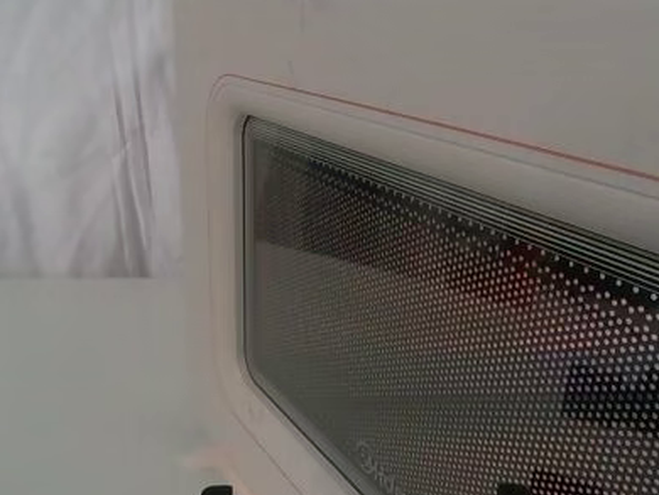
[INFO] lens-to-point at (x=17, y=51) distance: 24.7 inches
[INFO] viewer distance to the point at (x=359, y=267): 9.3 inches
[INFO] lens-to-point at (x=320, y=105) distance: 8.9 inches
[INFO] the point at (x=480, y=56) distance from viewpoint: 6.6 inches
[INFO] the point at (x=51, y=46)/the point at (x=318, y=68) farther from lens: The point at (x=51, y=46)
